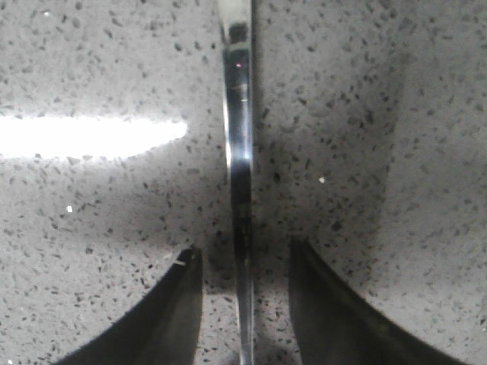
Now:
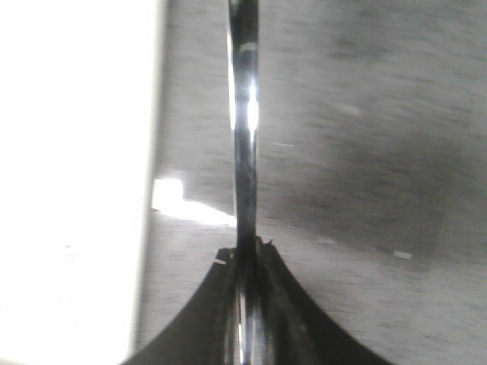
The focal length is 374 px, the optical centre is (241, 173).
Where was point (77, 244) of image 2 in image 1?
out of view
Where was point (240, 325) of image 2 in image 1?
moved
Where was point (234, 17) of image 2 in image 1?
moved
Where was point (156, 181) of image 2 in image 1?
out of view
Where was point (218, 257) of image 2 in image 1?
on the gripper
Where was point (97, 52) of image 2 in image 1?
out of view
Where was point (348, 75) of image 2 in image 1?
out of view
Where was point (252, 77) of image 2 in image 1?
moved
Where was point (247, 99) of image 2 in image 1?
moved
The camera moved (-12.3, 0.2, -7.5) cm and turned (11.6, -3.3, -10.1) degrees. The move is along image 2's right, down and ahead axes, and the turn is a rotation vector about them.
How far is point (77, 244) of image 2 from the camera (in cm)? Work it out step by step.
Match in image 1: out of view, so can't triangulate
Depth by eye ≈ 20.5 cm
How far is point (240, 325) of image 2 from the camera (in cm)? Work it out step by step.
Match in image 1: it moved, so can't triangulate
Depth by eye ≈ 11.3 cm
